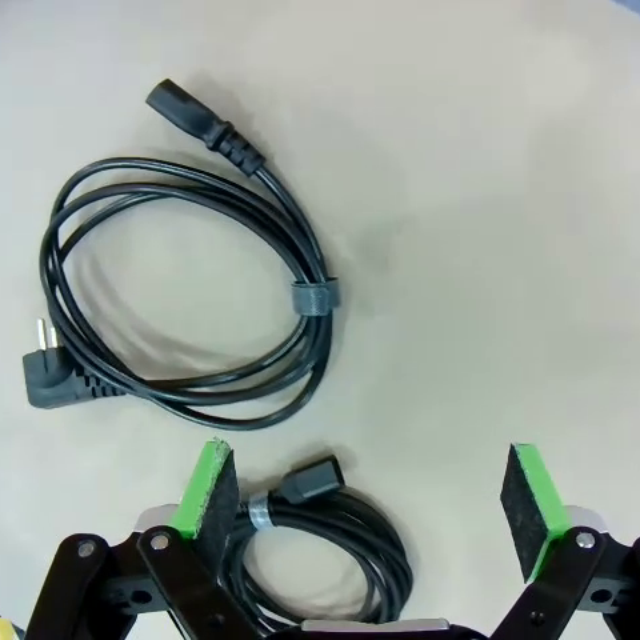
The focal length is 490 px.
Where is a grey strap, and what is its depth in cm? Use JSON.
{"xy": [316, 299], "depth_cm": 21.2}
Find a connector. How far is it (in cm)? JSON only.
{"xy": [58, 380], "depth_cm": 22.3}
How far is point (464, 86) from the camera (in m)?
0.21
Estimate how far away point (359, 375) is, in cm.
24.1
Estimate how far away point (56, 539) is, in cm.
28.6
